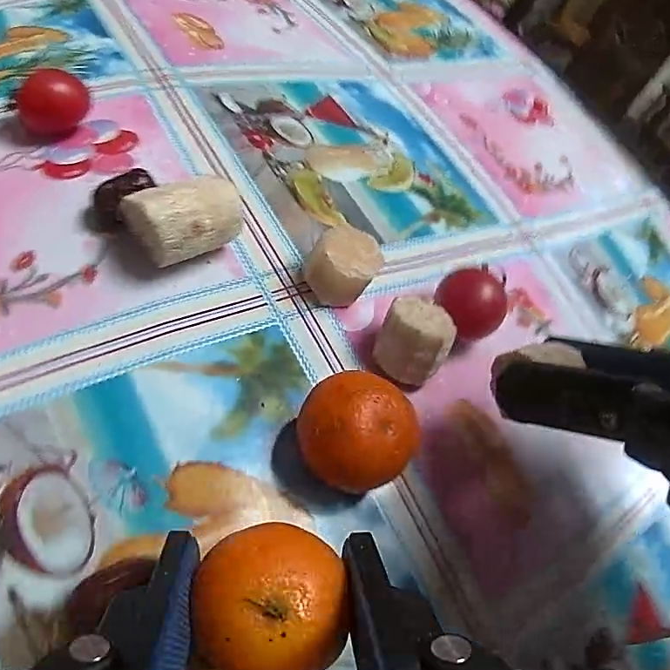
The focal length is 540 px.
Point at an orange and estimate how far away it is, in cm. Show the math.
Pixel: (355, 426)
Endpoints: (307, 395), (404, 468)
Size in the image = sqrt((404 - 307)**2 + (468 - 395)**2) = 121 px
Physical size ~ 3.5 cm
Distance = focal length * physical size / size in the image = 540 * 3.5 / 121 = 15.6 cm
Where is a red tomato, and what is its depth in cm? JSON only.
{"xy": [50, 99], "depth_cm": 18.3}
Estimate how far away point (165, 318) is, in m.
0.180
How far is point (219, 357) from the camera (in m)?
0.179
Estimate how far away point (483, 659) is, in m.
0.073
